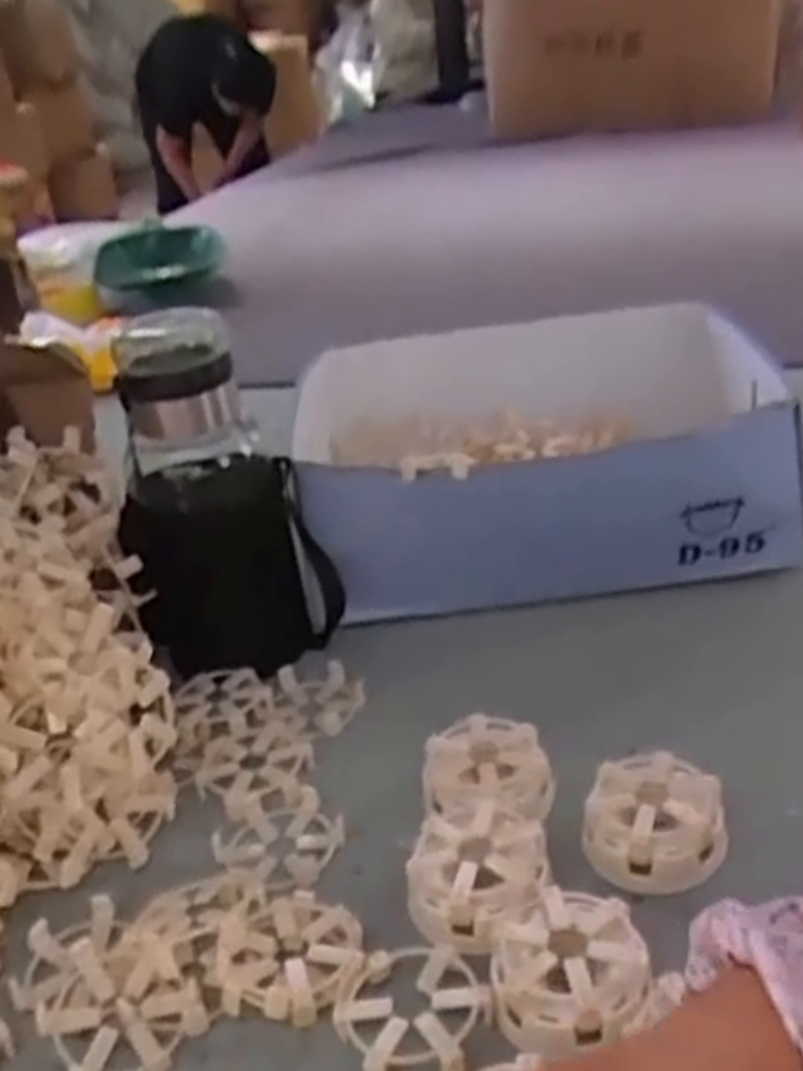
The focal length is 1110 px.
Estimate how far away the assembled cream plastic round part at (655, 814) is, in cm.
53.3
